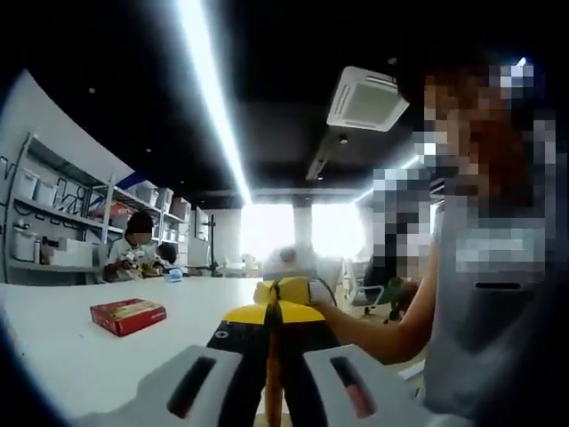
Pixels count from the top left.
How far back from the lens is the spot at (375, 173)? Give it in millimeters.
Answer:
3854
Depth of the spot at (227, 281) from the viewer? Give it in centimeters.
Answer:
155.8
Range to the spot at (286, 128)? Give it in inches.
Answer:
98.9
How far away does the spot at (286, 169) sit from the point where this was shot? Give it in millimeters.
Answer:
3815
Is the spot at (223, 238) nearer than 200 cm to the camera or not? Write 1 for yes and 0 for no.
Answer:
0
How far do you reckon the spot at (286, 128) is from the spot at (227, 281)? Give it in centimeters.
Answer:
215.8
